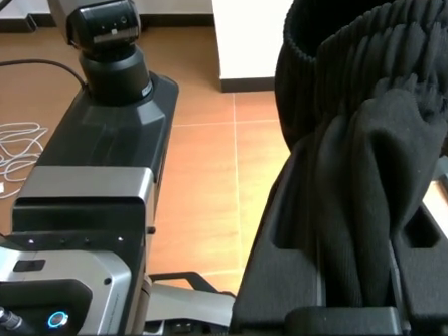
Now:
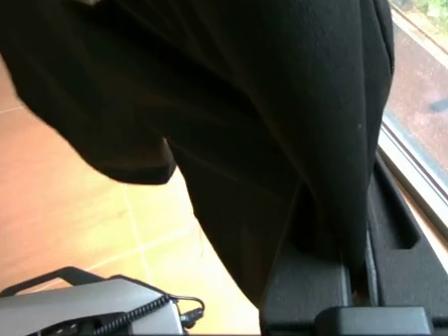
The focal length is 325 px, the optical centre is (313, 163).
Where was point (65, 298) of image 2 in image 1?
[188, 298]
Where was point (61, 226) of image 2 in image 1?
[188, 231]
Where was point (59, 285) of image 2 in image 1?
[184, 284]
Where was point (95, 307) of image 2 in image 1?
[211, 314]
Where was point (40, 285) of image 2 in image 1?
[172, 280]
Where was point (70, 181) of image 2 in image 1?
[202, 194]
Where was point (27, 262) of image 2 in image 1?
[159, 254]
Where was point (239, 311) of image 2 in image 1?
out of view
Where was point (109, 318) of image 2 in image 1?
[220, 327]
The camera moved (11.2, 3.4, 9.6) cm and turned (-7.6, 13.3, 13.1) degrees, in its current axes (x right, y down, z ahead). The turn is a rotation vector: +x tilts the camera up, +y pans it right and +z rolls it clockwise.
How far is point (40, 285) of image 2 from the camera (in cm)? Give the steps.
Same point in image 1: (172, 280)
Lens distortion: small
With the camera's turn undone = (172, 280) rotated by (7.6, -13.3, -13.1) degrees = (111, 285)
Disparity in x = 111 - 40 = 71 px
Pixels from centre = 111 - 313 = -202 px
Depth = (focal length × move right - pixels from centre × move ahead) / disparity = (325 × 11.2 - (-202) × 9.6) / 71 = (3640 - (-1939.2)) / 71 = 5579.2 / 71 = 78.6 cm
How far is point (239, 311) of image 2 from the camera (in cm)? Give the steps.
Same point in image 1: out of view, so can't triangulate
Estimated depth ≈ 92.7 cm
